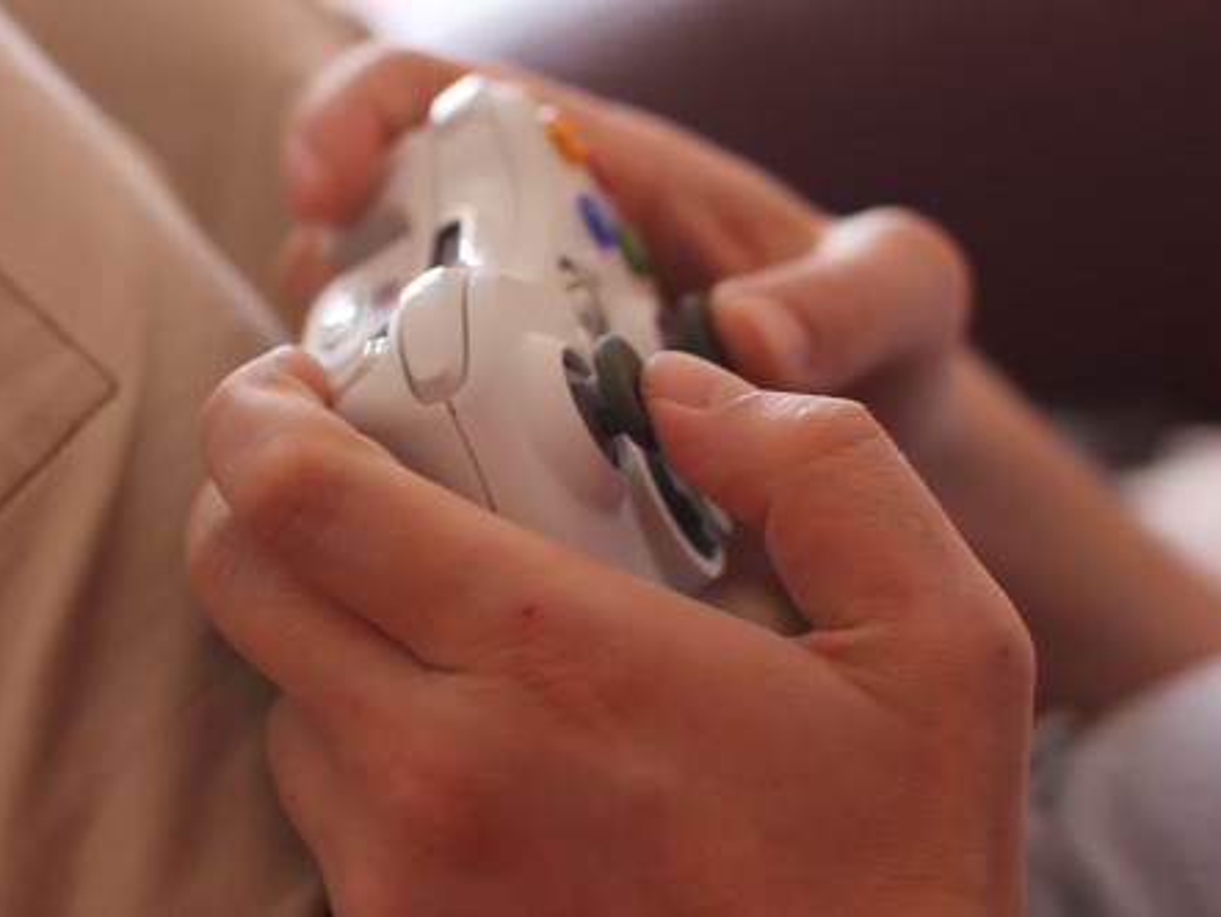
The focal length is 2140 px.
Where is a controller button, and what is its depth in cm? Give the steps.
Location: (435, 335)
Edge pixels: (432, 401), (437, 269)
Span in the image = √((437 - 432)² + (401 - 269)²) = 132 px
Physical span ≈ 2.2 cm
Depth = focal length · physical span / span in the image = 2140 · 2.2 / 132 = 35.7 cm
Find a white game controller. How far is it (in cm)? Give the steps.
Location: (512, 338)
Edge pixels: (407, 139), (672, 586)
Span in the image = √((672 - 407)² + (586 - 139)²) = 520 px
Physical span ≈ 9.0 cm
Depth = focal length · physical span / span in the image = 2140 · 9.0 / 520 = 37.0 cm
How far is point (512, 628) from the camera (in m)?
0.33
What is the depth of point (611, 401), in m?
0.36
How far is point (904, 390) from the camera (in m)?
0.51
